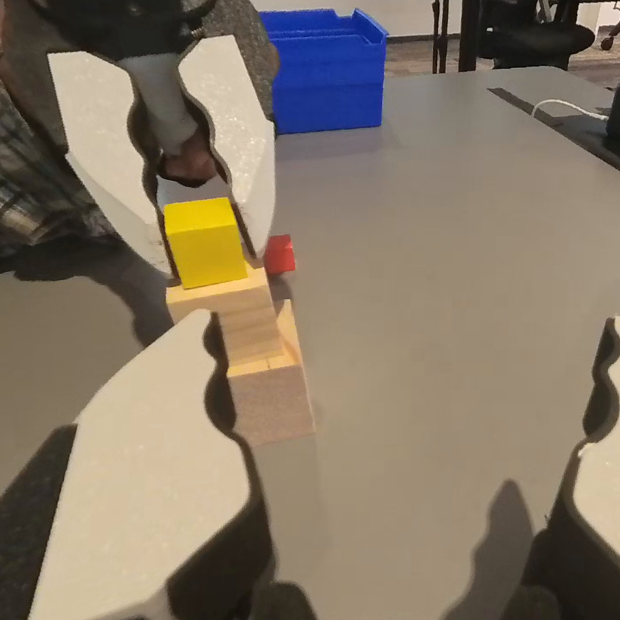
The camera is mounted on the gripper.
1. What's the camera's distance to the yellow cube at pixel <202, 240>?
193 mm
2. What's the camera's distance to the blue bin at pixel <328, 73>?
577 mm
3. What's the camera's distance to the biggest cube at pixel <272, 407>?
232 mm
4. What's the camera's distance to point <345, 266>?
371 mm
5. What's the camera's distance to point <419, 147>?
559 mm
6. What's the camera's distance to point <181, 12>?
218 mm
